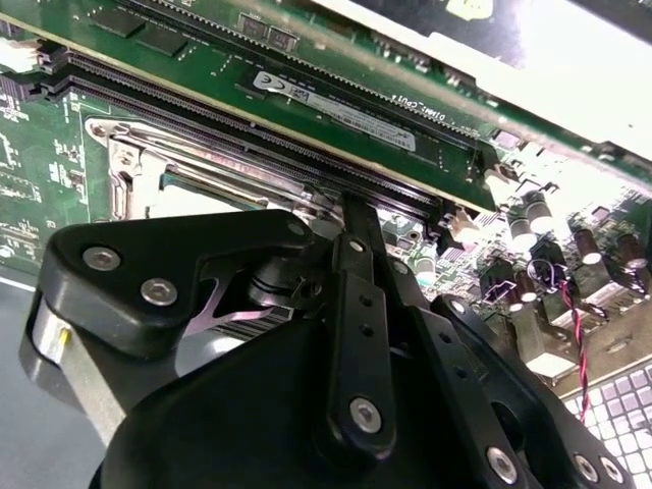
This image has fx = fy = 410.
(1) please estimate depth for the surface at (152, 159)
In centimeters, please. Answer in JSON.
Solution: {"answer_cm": 14.7}
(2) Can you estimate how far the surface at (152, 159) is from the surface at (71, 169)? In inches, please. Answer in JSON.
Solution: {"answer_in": 1.7}
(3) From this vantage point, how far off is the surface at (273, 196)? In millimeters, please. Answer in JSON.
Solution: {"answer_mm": 156}
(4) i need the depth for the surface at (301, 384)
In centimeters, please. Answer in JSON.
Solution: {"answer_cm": 7.3}
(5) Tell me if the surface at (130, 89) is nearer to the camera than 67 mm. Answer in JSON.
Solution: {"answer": false}
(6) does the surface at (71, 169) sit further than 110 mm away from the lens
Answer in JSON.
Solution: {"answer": true}
